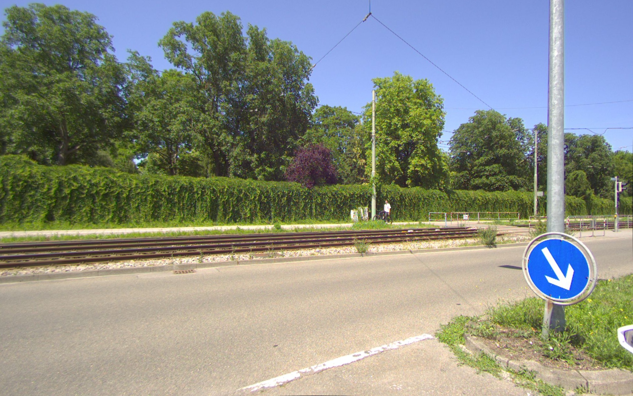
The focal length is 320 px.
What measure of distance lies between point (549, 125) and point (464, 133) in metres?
11.4

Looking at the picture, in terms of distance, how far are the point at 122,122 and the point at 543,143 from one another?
4473cm

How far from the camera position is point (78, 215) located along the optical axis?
16.8 m

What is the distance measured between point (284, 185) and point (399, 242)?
1165 cm

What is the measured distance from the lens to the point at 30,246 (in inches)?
440

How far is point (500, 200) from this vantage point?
122 ft

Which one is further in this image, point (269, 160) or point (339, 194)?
point (269, 160)

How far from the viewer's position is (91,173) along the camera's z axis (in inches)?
675

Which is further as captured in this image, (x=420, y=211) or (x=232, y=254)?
(x=420, y=211)

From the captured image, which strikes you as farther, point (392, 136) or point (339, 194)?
point (392, 136)

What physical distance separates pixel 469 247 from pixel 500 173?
36.1 meters

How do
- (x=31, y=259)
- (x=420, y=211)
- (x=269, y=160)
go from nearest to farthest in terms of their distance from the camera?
(x=31, y=259) < (x=420, y=211) < (x=269, y=160)

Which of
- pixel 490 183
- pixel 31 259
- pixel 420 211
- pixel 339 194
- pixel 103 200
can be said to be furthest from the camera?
pixel 490 183

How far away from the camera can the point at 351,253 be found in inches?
386

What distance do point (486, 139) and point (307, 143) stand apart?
31.4 metres

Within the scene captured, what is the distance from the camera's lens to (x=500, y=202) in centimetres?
3713

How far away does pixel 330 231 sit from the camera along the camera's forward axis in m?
17.7

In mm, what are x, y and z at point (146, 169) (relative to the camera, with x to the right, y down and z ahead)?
(-11973, -2040, 22520)

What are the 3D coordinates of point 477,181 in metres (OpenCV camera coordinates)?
(21.78, -2.47, 44.55)

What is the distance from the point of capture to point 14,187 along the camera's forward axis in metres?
15.5

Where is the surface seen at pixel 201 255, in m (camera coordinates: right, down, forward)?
(-3.23, 1.45, 8.90)

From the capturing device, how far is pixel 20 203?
15.6 m

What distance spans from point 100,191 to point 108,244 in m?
7.66
